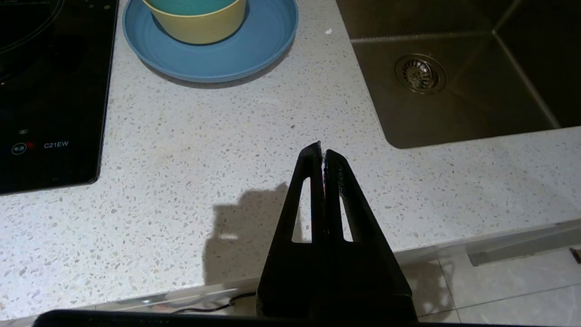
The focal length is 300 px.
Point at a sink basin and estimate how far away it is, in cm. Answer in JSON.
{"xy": [470, 71], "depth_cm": 69.5}
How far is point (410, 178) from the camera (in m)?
0.297
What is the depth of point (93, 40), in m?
0.343
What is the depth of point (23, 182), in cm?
26.6
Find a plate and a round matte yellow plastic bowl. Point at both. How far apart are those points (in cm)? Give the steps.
Plate: pixel (227, 60), depth: about 34.4 cm
Round matte yellow plastic bowl: pixel (204, 28), depth: about 32.2 cm
Offset across the image: about 3.4 cm
Depth offset = 34.4 - 32.2 = 2.2 cm
Total distance = sqrt(offset across the image^2 + depth offset^2) = sqrt(3.4^2 + 2.2^2) = 4.0 cm
